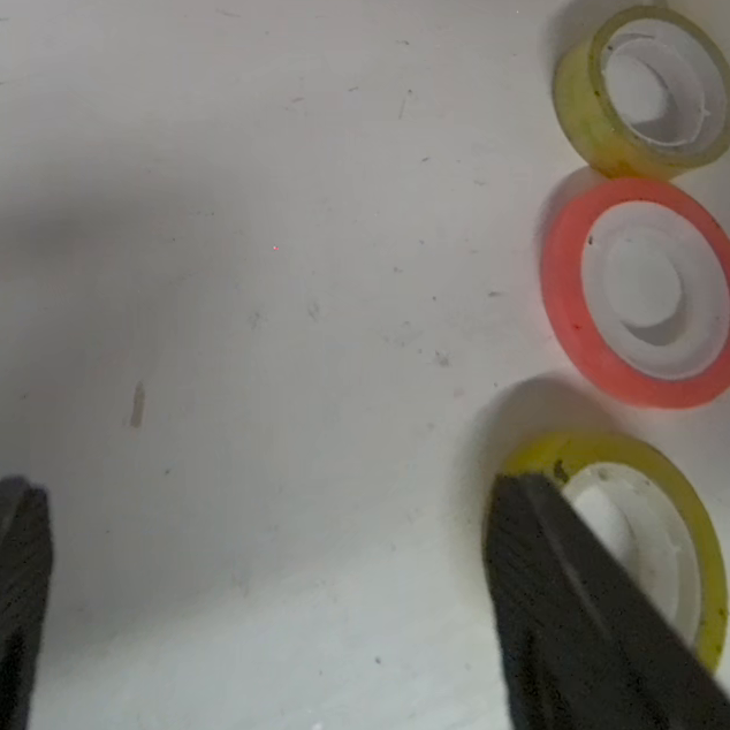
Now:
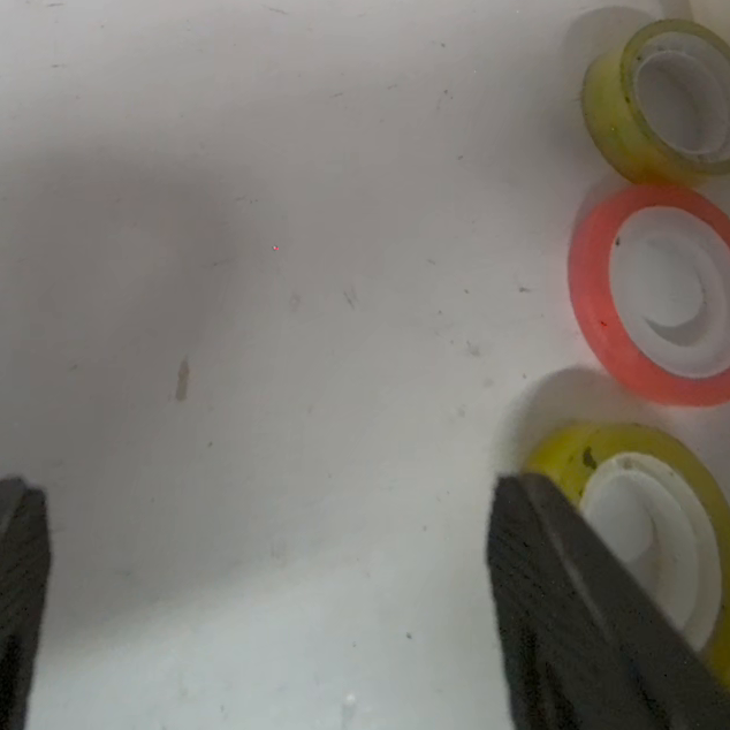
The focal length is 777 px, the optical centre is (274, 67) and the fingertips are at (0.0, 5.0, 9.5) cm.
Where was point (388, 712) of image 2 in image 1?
out of view
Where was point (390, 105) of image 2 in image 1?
[352, 108]
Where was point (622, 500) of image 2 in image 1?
[598, 510]
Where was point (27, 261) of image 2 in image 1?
out of view
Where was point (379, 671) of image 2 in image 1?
[347, 699]
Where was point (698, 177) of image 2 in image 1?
[673, 170]
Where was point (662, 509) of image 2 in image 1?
[638, 519]
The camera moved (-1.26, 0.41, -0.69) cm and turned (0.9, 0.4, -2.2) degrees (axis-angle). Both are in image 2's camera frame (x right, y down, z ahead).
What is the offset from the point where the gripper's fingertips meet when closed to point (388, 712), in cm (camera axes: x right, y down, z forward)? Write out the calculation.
Same point in image 1: out of view, so can't triangulate
Estimated depth ~ 15.6 cm
Right of the camera ~ 2.3 cm
Down from the camera ~ 12.2 cm
From the fingertips = (right, down, depth) - fingertips = (2.3, 12.2, 15.6) - (0.0, 5.0, 9.5) = (2.3, 7.2, 6.1) cm
Between the fingers? no
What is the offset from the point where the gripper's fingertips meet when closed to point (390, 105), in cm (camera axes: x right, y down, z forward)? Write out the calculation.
Same point in image 1: (352, 108)
Lens distortion: small
Corrected for the turn = (352, 108) rotated by (-0.9, -0.4, 2.2) degrees = (345, 123)
Shift in x = 345 - 390 = -45 px
Pixels from centre = 345 - 274 = 71 px
Depth = (focal length * move right - pixels from centre * move ahead) / shift = (777 * (-1.26) - 71 * (-0.69)) / (-45) = (-979.02 - (-48.99)) / (-45) = -930.03 / (-45) = 20.7 cm
Right of the camera = (x - centre x) * depth / focal length = (390 - 274) * 20.7 / 777 = 3.1 cm
Down from the camera = (y - centre y) * depth / focal length = (105 - 67) * 20.7 / 777 = 1.0 cm
From the fingertips = (right, down, depth) - fingertips = (3.1, 1.0, 20.7) - (0.0, 5.0, 9.5) = (3.1, -4.0, 11.2) cm
Between the fingers? no
